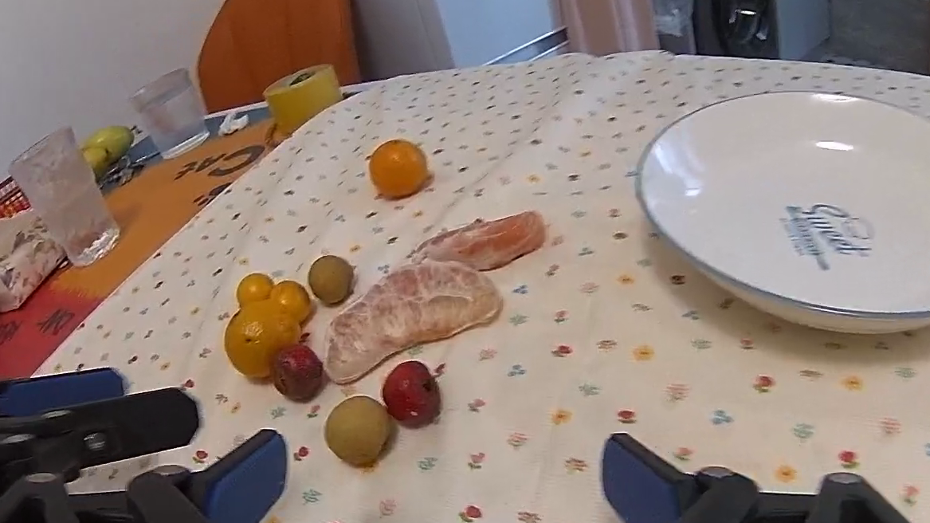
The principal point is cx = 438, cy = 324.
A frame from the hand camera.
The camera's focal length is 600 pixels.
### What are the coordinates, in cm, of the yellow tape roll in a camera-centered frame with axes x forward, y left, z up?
58.7, 15.5, 20.7

